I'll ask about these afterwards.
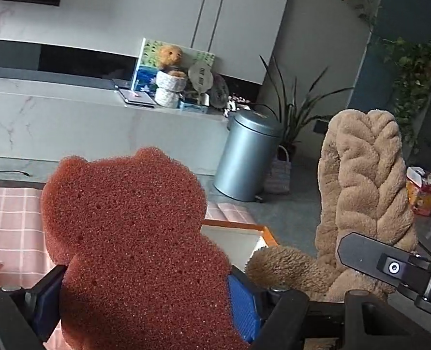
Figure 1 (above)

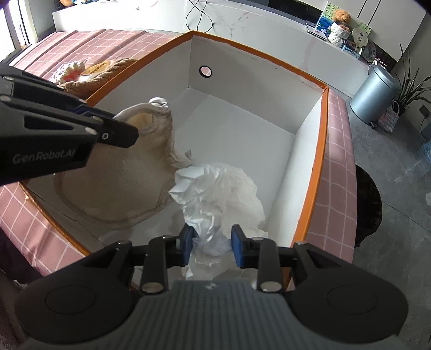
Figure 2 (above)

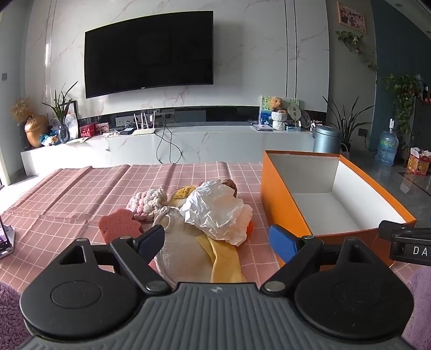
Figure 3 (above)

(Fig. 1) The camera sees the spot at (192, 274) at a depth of 5.0 inches.
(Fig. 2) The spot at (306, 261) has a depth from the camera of 2.7 inches.
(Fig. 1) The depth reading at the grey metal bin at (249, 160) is 65.3 inches.
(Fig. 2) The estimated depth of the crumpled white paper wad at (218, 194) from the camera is 5.4 inches.
